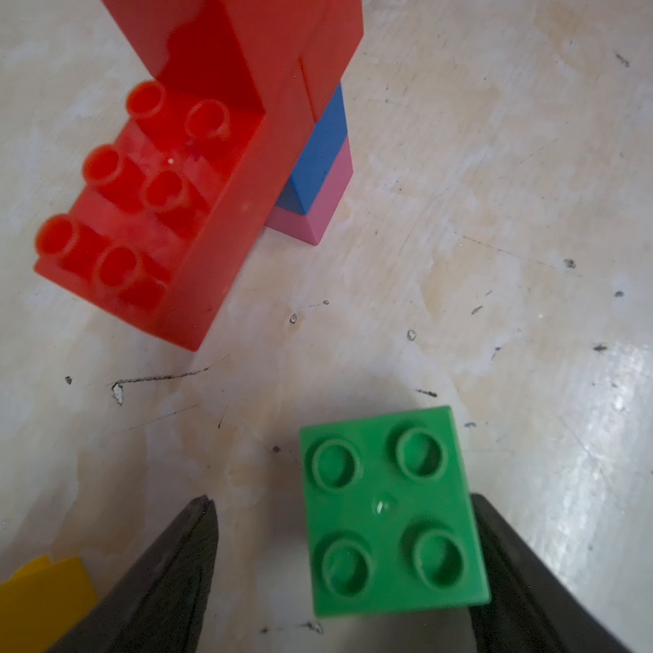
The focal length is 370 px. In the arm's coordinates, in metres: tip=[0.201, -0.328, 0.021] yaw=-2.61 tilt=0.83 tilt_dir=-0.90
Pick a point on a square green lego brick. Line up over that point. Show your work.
Square green lego brick: at (392, 514)
Going straight down, the gripper lands at: (331, 519)
Error right in the image ~ 0.016 m
Error up in the image ~ 0.005 m
Image right, in the arm's axes = (cos(yaw), sin(yaw)) = (cos(-2.61), sin(-2.61)) = (-0.862, -0.507)
Image up, in the arm's axes = (-sin(yaw), cos(yaw)) = (0.507, -0.862)
Move = error right * image right + error up * image up = 0.016 * (-0.862, -0.507) + 0.005 * (0.507, -0.862) = (-0.011, -0.012) m
Target = tip + move = (0.201, -0.328) + (-0.011, -0.012) = (0.190, -0.340) m
Distance to move = sqrt((-0.011)**2 + (-0.012)**2) = 0.016 m
Lined up before moving (within 0.02 m)? 0.016 < 0.02, so yes
